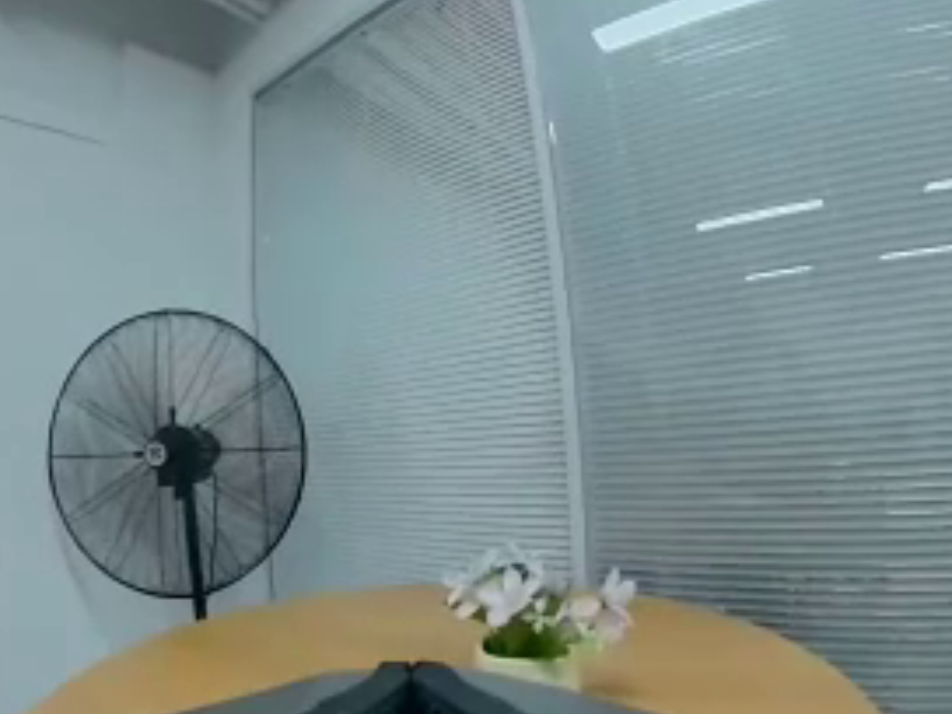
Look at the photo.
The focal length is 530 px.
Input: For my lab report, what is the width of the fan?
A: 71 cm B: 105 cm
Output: A
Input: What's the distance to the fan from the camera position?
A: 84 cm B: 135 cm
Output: B
